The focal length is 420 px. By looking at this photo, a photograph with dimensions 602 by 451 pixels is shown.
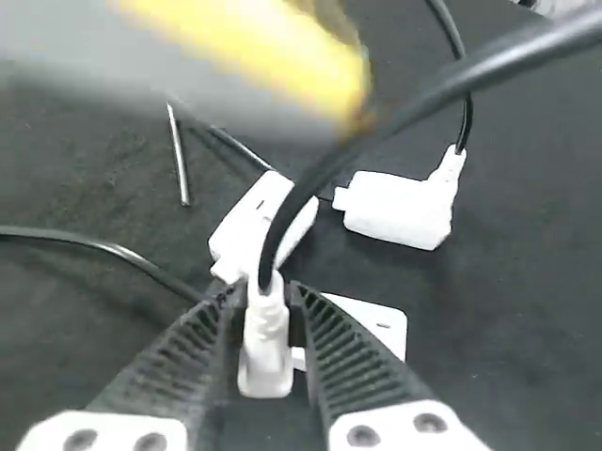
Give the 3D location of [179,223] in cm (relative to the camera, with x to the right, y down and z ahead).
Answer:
(-6.1, -0.1, 20.0)

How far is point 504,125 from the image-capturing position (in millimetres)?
263

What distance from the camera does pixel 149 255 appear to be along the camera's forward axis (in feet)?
0.62

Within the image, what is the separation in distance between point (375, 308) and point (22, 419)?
0.14 metres

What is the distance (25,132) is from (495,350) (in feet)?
0.82

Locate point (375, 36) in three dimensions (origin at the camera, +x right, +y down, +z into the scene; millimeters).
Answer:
(45, -129, 288)

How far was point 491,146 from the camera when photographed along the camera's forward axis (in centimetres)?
25.2

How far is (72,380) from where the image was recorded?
0.530 ft

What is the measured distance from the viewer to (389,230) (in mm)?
205

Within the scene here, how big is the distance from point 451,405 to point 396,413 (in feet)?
0.37

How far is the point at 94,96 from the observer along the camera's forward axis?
0.23 m

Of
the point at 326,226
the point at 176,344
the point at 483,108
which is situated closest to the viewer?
the point at 176,344

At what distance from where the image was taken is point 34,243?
0.19 m

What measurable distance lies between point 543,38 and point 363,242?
0.16 m

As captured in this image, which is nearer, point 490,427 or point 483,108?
point 490,427

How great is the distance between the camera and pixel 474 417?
0.17 meters

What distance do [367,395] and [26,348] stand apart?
0.15 m

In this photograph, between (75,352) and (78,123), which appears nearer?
(75,352)

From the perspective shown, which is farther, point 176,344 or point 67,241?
point 67,241

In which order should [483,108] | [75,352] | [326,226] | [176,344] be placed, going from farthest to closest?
[483,108] > [326,226] > [75,352] > [176,344]

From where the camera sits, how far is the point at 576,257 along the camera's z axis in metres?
0.22

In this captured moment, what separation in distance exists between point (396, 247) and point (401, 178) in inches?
1.70

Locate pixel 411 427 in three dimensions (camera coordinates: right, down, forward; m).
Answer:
(0.018, 0.036, 0.075)
